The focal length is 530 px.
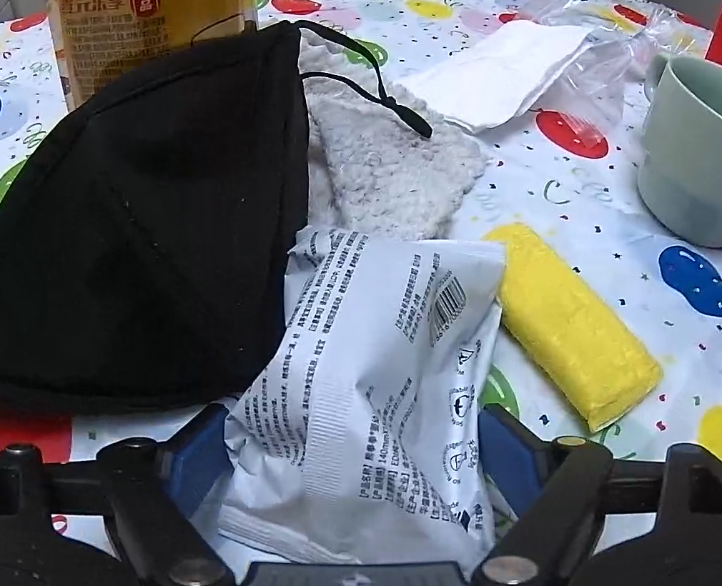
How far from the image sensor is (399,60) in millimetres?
339

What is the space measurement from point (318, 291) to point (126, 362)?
0.194 ft

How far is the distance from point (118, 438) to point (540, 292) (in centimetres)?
15.6

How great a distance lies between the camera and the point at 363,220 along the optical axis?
0.684 feet

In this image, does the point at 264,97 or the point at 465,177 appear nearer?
the point at 264,97

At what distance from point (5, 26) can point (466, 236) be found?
1.616 ft

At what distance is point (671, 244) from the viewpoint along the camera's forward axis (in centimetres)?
23.5

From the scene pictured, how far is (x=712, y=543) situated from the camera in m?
0.06

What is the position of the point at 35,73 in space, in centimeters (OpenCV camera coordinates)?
(-24.5, -16.5, 32.3)

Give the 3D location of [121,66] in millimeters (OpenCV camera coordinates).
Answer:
(-65, -61, 125)

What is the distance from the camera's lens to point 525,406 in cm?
17.7

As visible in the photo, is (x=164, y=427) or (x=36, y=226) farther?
(x=164, y=427)

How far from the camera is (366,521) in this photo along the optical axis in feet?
0.39

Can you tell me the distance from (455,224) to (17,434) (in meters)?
0.20

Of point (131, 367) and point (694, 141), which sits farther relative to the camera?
point (694, 141)

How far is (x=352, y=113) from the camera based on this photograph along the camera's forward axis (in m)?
0.23

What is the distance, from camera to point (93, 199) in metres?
0.12

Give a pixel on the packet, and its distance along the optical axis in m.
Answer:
(382, 375), 0.127 m
